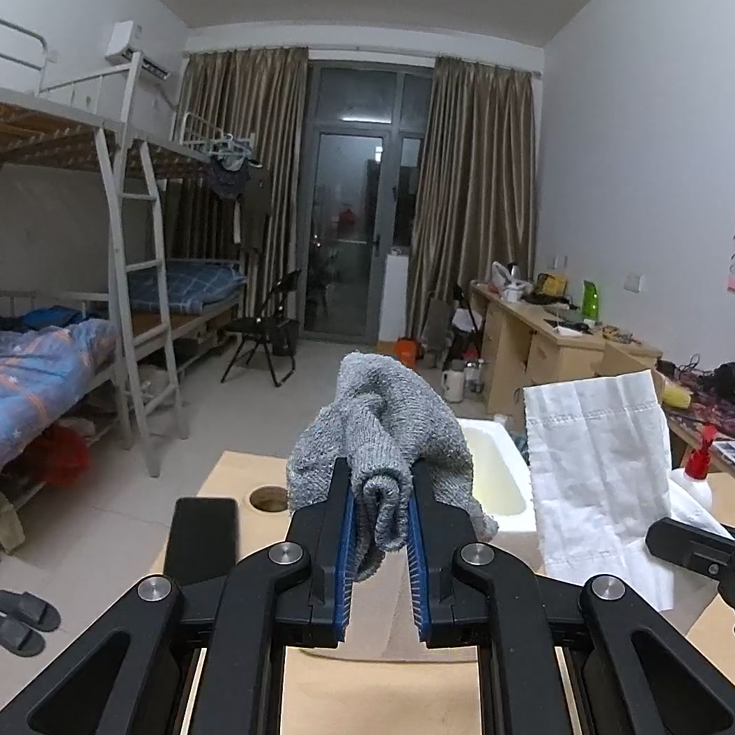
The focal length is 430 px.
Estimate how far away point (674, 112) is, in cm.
145.5
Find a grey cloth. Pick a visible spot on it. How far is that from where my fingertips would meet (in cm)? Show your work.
Where the fingertips would meet: pixel (377, 471), depth ≈ 13.1 cm
Grey cloth: pixel (384, 420), depth ≈ 12.6 cm
Forward = object depth − fingertip depth = 12.6 − 13.1 = -0.5 cm
Right of the fingertips ≈ 0.2 cm
Down from the fingertips ≈ -1.7 cm
Straight-line distance = √(forward² + right² + down²) = √((-0.5)² + 0.2² + (-1.7)²) = 1.8 cm
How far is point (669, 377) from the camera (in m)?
1.234
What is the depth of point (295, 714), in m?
0.237
